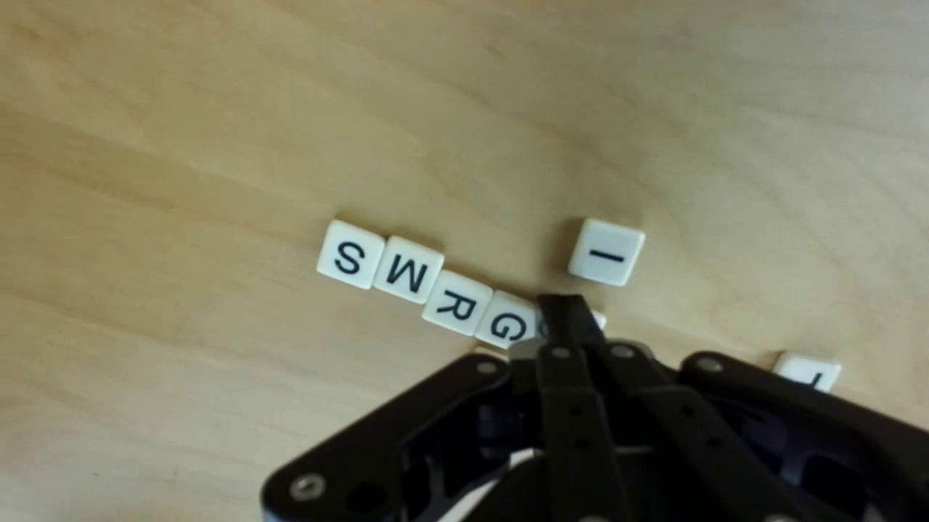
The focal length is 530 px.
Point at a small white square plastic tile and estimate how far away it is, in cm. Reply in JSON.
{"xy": [459, 299], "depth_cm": 17.3}
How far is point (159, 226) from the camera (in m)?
0.173
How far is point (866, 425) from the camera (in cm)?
9.9
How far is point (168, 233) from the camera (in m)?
0.174
